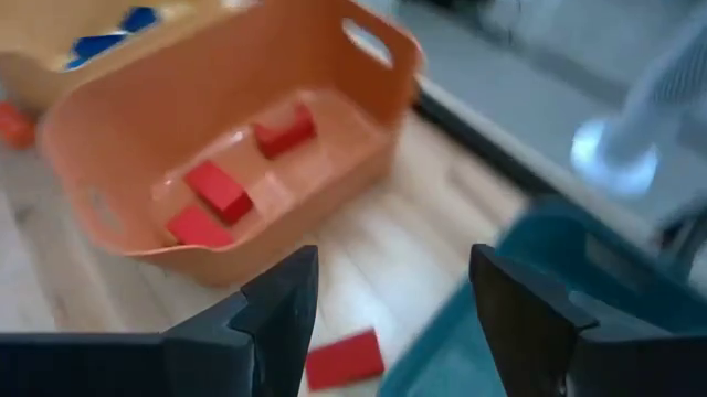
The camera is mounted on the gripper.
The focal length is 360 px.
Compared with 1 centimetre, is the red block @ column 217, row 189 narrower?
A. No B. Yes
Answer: A
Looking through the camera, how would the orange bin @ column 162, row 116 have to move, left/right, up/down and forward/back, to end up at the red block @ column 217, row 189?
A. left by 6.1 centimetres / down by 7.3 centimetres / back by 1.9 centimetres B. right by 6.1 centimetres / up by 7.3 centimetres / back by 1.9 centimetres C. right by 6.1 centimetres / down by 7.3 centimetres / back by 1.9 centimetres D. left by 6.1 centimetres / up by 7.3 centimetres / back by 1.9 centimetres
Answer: C
